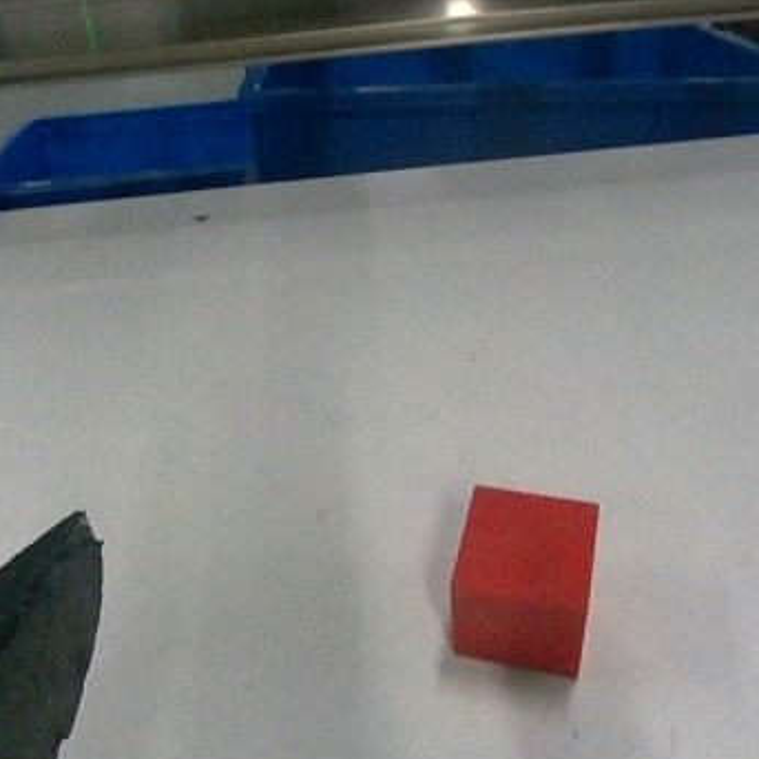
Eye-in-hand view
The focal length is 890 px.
The depth of the white table is 33.3 centimeters.
To fit around the magnetic block, the fingers should spread 3.5 centimeters.
As the crow flies, the magnetic block to the white table is 14.9 centimeters.
